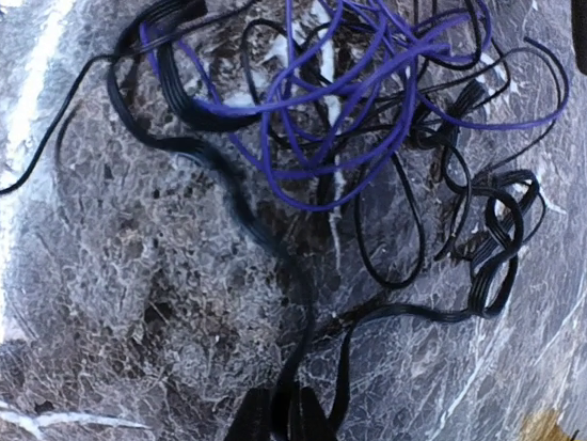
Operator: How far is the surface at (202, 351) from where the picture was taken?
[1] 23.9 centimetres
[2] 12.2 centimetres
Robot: [2] 12.2 centimetres
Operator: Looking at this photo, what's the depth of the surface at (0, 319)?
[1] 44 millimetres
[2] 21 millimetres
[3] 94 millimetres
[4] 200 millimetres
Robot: [3] 94 millimetres
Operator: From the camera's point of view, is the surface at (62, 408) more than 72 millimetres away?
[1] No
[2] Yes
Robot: [2] Yes
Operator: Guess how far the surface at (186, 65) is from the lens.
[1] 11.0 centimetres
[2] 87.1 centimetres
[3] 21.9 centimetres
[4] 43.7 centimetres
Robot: [1] 11.0 centimetres
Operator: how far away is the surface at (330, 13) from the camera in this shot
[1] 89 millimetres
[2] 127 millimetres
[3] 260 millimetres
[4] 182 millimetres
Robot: [2] 127 millimetres
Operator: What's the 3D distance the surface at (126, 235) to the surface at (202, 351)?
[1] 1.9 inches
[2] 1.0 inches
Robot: [1] 1.9 inches
